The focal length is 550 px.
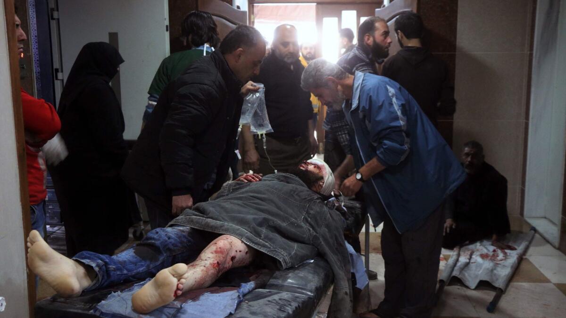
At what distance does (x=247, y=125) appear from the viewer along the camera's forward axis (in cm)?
387

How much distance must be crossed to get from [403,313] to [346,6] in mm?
6442

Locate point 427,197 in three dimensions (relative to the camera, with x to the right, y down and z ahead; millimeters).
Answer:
(694, 186, 2650)

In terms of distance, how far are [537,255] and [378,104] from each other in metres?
2.17

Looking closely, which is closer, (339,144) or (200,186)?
(200,186)

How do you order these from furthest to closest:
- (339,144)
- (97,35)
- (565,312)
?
1. (97,35)
2. (339,144)
3. (565,312)

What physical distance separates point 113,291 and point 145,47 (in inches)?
114

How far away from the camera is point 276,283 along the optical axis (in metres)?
1.88

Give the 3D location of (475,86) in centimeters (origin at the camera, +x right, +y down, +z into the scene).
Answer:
(153, -57, 439)

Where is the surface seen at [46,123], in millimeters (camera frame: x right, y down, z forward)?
(-957, -143, 2234)

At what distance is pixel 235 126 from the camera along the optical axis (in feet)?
8.80

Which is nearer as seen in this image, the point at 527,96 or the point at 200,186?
the point at 200,186

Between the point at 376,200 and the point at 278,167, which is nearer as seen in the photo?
the point at 376,200

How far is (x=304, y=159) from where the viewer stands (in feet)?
13.6

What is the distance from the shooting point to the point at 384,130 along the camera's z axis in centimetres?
253

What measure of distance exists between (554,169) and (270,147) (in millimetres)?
2203

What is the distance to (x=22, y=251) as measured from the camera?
2.06 meters

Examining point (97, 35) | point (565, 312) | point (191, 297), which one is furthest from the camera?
point (97, 35)

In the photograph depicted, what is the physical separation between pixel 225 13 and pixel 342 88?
2248mm

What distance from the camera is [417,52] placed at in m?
3.91

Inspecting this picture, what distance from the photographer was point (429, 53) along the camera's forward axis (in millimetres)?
3990

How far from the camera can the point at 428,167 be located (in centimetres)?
264

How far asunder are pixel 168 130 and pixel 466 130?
2863 mm
